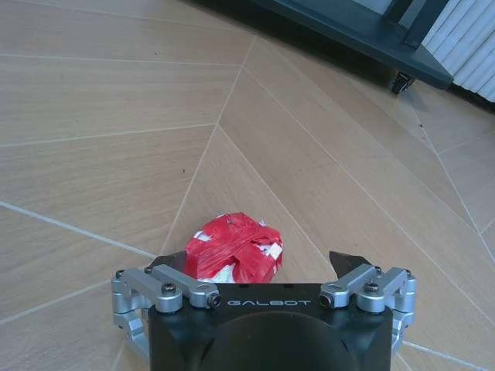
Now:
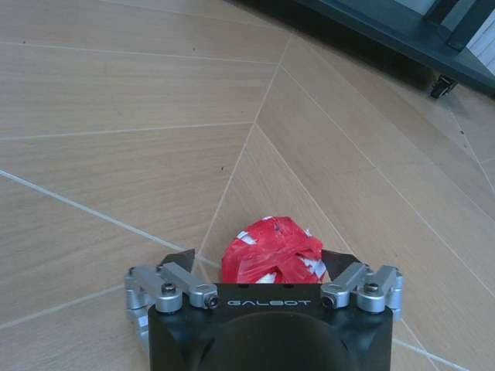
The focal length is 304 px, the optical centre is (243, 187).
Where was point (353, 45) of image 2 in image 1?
[316, 45]
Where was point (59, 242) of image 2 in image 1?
[13, 252]
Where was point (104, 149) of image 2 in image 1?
[62, 157]
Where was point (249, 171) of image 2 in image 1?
[211, 172]
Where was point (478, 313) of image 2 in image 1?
[433, 294]
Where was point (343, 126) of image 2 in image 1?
[305, 124]
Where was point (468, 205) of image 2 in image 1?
[425, 193]
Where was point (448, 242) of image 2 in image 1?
[407, 229]
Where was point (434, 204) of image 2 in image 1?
[393, 194]
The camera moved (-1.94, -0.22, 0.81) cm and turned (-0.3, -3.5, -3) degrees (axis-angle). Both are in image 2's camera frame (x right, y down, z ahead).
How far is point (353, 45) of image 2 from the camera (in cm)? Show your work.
Same point in image 1: (316, 45)
Lens distortion: small
Without the rotation = (316, 45) rotated by (0.3, 3.5, 3) degrees = (344, 45)
Parallax in x = 344 - 353 = -9 px, too small to triangulate
Estimated depth ~ 71.3 cm
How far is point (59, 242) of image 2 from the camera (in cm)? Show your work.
Same point in image 1: (13, 252)
Lens distortion: small
Without the rotation = (13, 252) rotated by (0.3, 3.5, 3) degrees = (38, 236)
Parallax in x = 38 - 59 = -21 px
Pixels from centre = 38 - 243 = -205 px
Depth = (focal length * move right - pixels from centre * move ahead) / parallax = (304 * (-1.94) - (-205) * 0.81) / (-21) = (-589.76 - (-166.05)) / (-21) = -423.71 / (-21) = 20.2 cm
